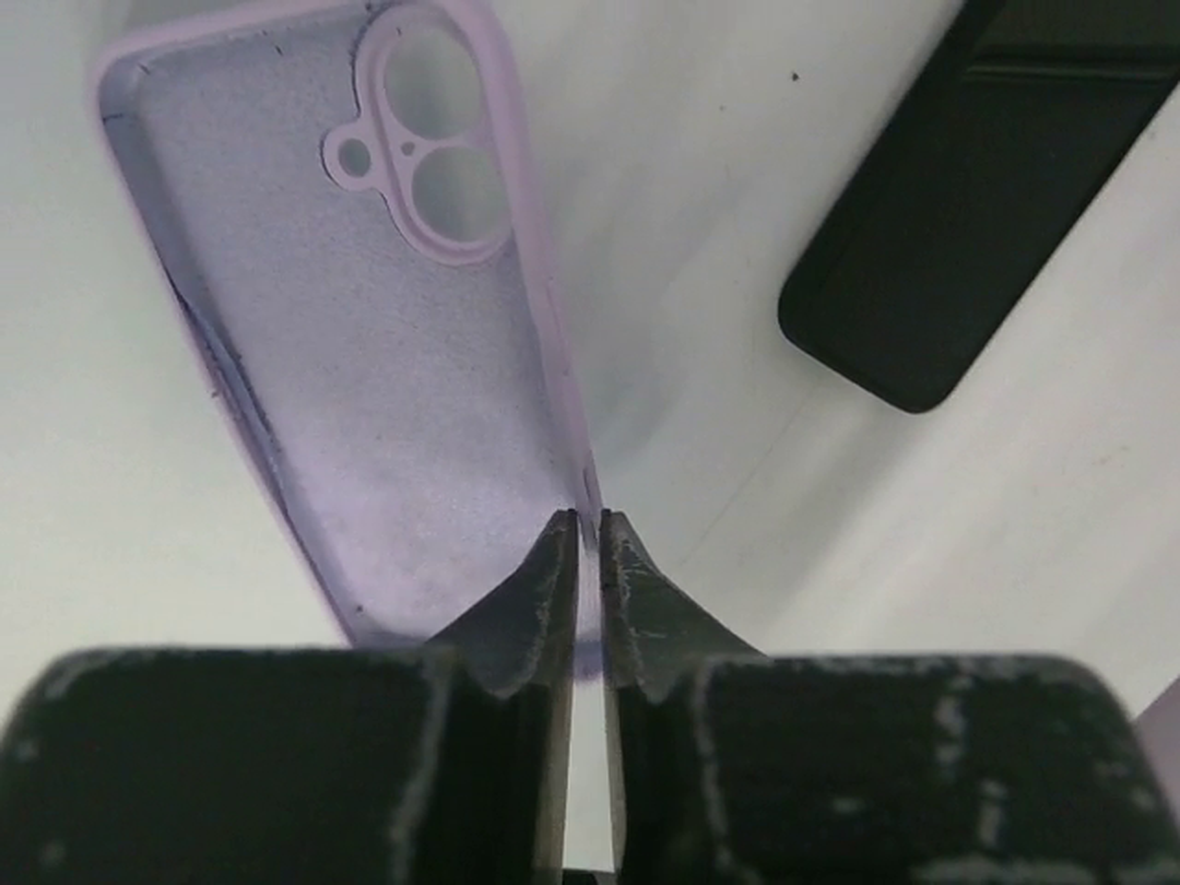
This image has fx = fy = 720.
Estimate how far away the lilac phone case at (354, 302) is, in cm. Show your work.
Physical size ≈ 8.1 cm
Endpoints: (211, 366), (543, 219)
Apparent size = √((543 − 211)² + (366 − 219)²) = 363 px
Depth = focal length × physical size / apparent size = 720 × 8.1 / 363 = 16.1 cm
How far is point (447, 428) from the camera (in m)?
0.178
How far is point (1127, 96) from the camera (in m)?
0.205
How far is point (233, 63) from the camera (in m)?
0.133
